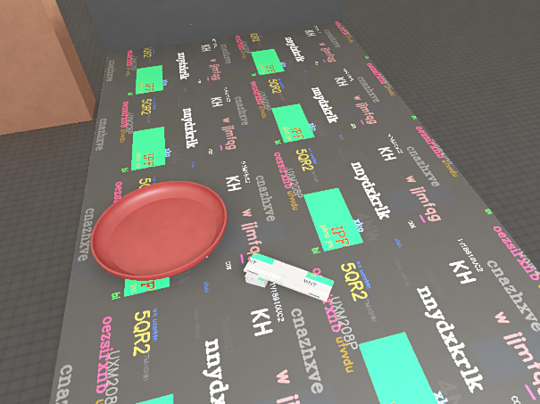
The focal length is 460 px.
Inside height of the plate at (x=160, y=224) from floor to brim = 2.7 cm
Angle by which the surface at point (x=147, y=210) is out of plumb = 90 deg
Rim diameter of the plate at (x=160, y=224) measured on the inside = 25.7 cm
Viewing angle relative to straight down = 47 deg
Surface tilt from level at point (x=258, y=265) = 9 deg
